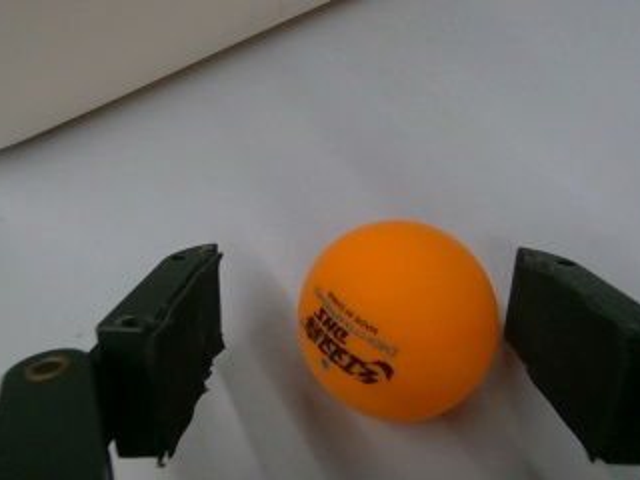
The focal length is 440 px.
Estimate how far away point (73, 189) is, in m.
0.14
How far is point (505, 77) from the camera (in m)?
0.15
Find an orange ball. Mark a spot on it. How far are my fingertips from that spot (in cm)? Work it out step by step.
Where the fingertips would meet: pixel (355, 265), depth ≈ 11.2 cm
Orange ball: pixel (399, 317), depth ≈ 7.3 cm
Ahead = object depth − fingertip depth = 7.3 − 11.2 = -3.9 cm
Right of the fingertips ≈ 0.4 cm
Down from the fingertips ≈ 0.6 cm
Straight-line distance = √(ahead² + right² + down²) = √((-3.9)² + 0.4² + 0.6²) = 4.0 cm
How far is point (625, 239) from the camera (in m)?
0.12
